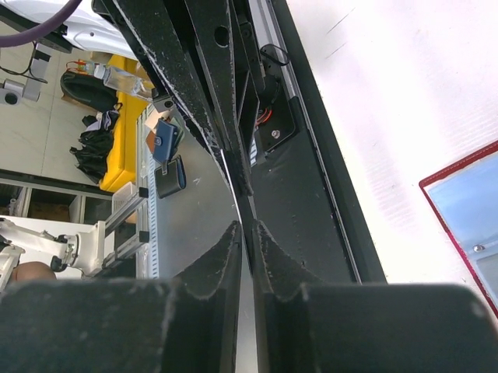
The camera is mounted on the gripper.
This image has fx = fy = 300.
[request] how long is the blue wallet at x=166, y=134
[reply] 9.4 centimeters
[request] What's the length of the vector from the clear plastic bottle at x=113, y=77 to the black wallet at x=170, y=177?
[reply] 33.1 centimeters
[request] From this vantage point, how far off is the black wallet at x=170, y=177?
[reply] 68.5 centimeters
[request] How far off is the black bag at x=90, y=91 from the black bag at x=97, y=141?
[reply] 40.0 centimeters
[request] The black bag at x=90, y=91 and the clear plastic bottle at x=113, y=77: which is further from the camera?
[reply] the black bag
